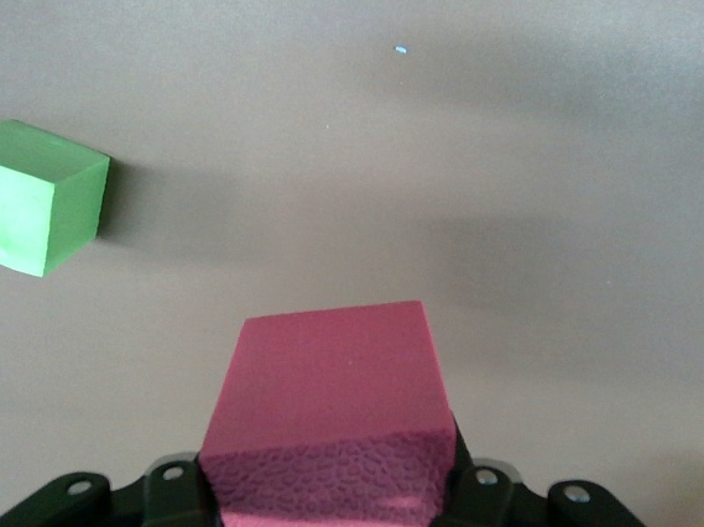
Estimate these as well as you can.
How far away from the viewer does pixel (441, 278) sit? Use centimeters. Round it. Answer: 34
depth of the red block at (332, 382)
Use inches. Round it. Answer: 5
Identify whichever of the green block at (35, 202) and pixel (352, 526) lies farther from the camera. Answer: green block at (35, 202)
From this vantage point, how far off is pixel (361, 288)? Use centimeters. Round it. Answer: 34
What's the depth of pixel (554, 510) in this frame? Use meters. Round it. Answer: 0.10
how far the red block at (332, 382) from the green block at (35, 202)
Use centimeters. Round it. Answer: 21
